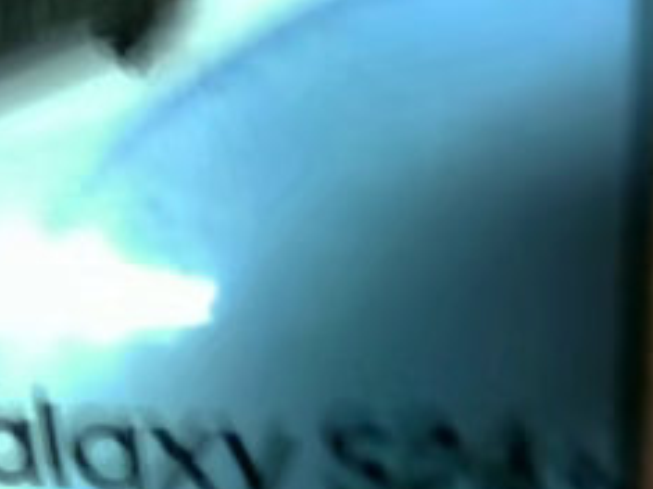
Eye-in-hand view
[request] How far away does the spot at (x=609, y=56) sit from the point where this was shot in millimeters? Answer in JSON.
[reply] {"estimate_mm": 61}
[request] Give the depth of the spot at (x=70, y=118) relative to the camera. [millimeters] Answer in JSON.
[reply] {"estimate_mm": 74}
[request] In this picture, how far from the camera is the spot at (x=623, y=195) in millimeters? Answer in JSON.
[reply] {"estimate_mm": 64}
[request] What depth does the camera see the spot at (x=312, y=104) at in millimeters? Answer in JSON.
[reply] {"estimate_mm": 68}
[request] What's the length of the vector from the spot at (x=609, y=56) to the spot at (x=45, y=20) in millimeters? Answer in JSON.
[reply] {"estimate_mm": 41}
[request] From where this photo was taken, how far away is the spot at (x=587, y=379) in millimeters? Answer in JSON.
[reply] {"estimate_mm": 69}
